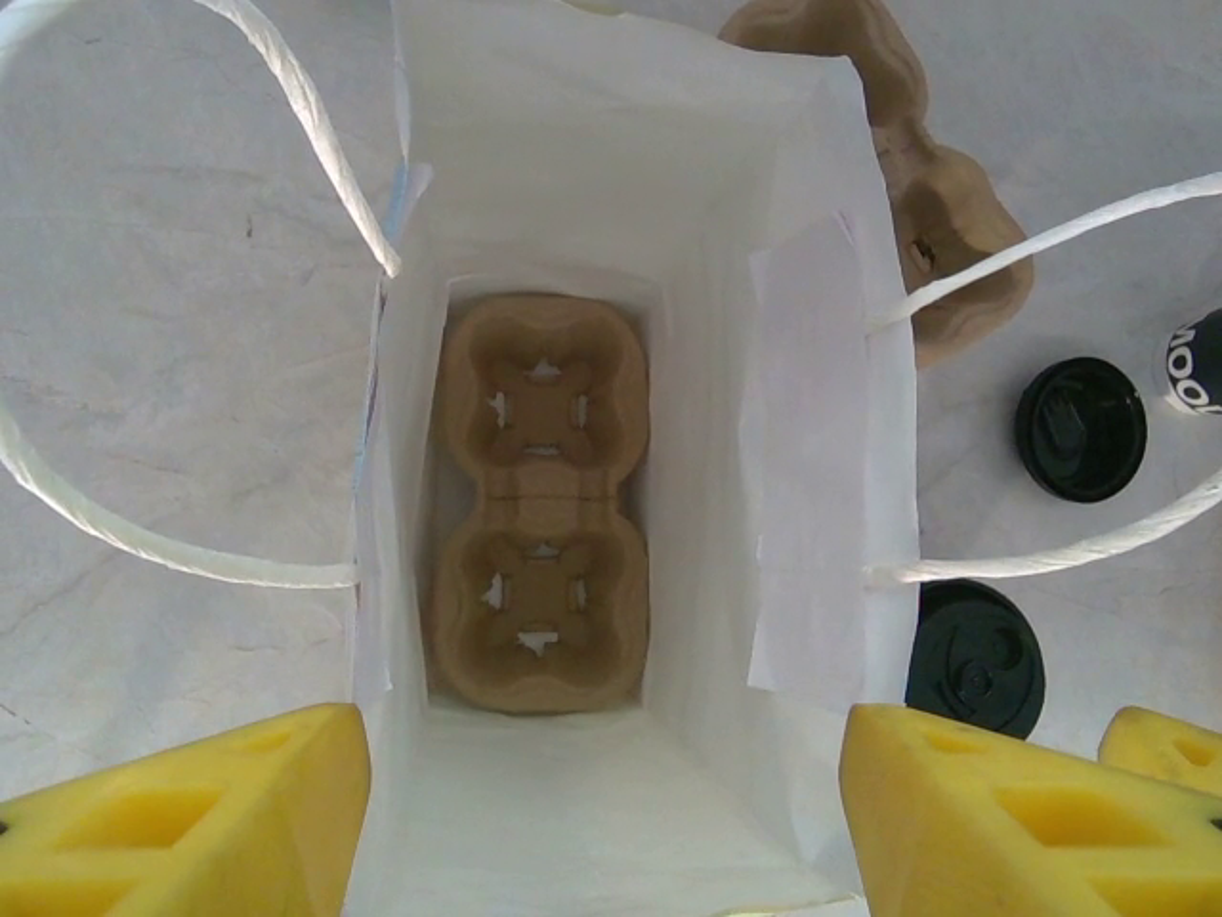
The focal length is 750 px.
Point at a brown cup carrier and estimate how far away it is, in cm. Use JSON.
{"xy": [539, 505], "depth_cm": 38.0}
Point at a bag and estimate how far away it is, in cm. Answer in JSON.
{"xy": [802, 383], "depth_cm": 21.5}
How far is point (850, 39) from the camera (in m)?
0.410
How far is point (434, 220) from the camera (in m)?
0.303
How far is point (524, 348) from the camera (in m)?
0.415
